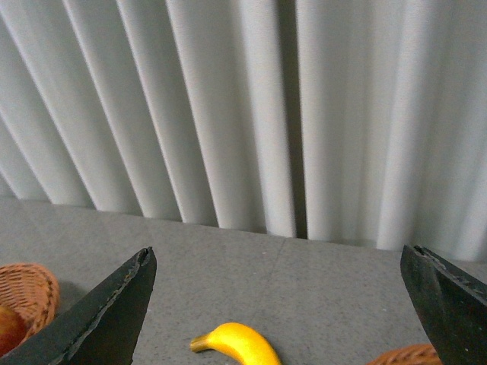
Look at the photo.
To tow the banana @ column 236, row 340 over to the apple @ column 12, row 326, which way should the robot drag it, right or left? -> left
If x increases rightward in the image, is the image x of the banana @ column 236, row 340 minus the image x of the apple @ column 12, row 326 positive or negative? -> positive
